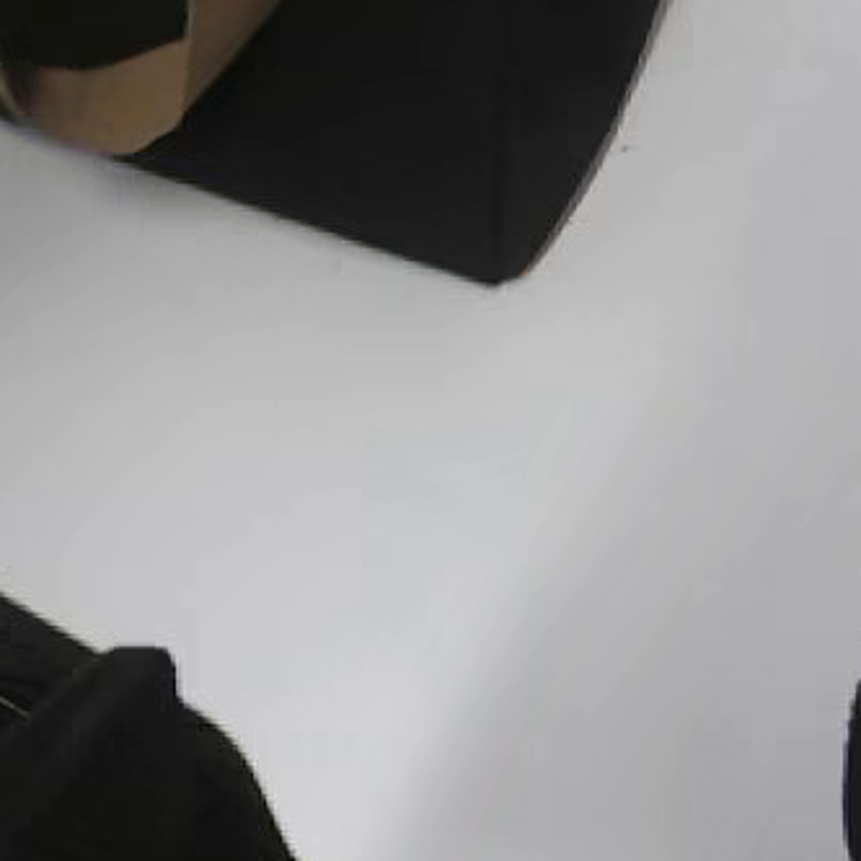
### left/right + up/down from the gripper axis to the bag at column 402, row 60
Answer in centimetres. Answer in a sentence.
Move the gripper 2.5 centimetres to the left and 3.7 centimetres up.

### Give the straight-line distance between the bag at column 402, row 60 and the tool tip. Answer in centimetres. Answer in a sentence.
Right now, the bag at column 402, row 60 is 23.2 centimetres from the gripper tips.

